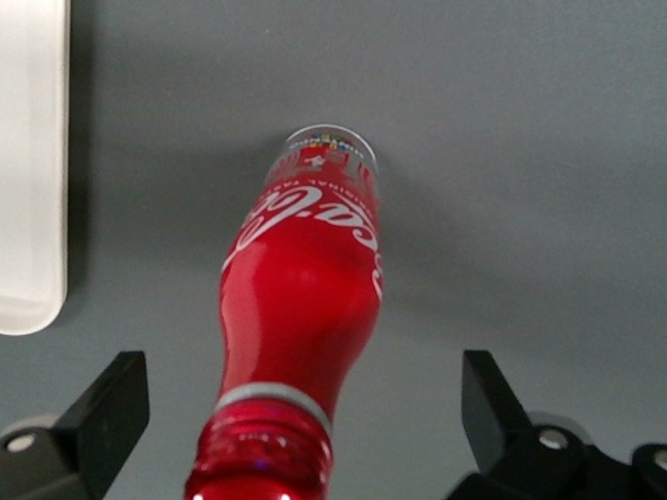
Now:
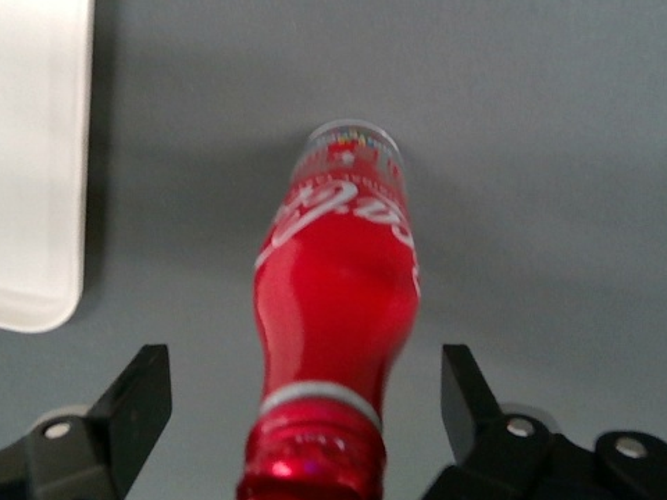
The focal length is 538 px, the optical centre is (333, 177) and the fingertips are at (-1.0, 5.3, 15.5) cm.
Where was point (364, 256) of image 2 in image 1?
[325, 259]
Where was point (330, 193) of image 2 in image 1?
[294, 198]
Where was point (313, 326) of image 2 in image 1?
[270, 328]
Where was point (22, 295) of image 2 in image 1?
[7, 298]
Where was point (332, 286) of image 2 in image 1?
[291, 289]
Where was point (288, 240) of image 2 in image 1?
[250, 244]
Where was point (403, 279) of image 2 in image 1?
[363, 282]
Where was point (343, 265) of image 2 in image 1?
[304, 269]
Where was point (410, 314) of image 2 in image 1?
[370, 317]
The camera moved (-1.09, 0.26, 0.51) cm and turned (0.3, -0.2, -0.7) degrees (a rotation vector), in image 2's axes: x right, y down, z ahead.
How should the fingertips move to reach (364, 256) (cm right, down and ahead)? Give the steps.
In image 1: (325, 259)
Lens distortion: small
Corrected for the turn = (325, 259) rotated by (-0.3, 0.2, 0.7) degrees = (326, 262)
Parallax in x = 326 - 364 = -38 px
Pixels from centre = 326 - 333 = -7 px
Depth = (focal length × move right - pixels from centre × move ahead) / parallax = (538 × (-1.09) - (-7) × 0.51) / (-38) = (-586.42 - (-3.57)) / (-38) = -582.85 / (-38) = 15.3 cm
Right of the camera = (x - centre x) × depth / focal length = (364 - 333) × 15.3 / 538 = 0.9 cm
Down from the camera = (y - centre y) × depth / focal length = (256 - 177) × 15.3 / 538 = 2.2 cm
Offset = (right, down, depth) - fingertips = (0.9, 2.2, 15.3) - (-1.0, 5.3, 15.5) = (1.9, -3.1, -0.2) cm
Would the fingertips close on that exact spot? no
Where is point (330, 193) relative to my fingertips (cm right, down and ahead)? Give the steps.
In image 1: (294, 198)
Lens distortion: small
Corrected for the turn = (294, 198) rotated by (-0.3, 0.2, 0.7) degrees = (296, 200)
Parallax in x = 296 - 330 = -34 px
Pixels from centre = 296 - 333 = -37 px
Depth = (focal length × move right - pixels from centre × move ahead) / parallax = (538 × (-1.09) - (-37) × 0.51) / (-34) = (-586.42 - (-18.87)) / (-34) = -567.55 / (-34) = 16.7 cm
Right of the camera = (x - centre x) × depth / focal length = (330 - 333) × 16.7 / 538 = -0.1 cm
Down from the camera = (y - centre y) × depth / focal length = (193 - 177) × 16.7 / 538 = 0.5 cm
Offset = (right, down, depth) - fingertips = (-0.1, 0.5, 16.7) - (-1.0, 5.3, 15.5) = (0.9, -4.8, 1.2) cm
Would the fingertips close on that exact spot? no
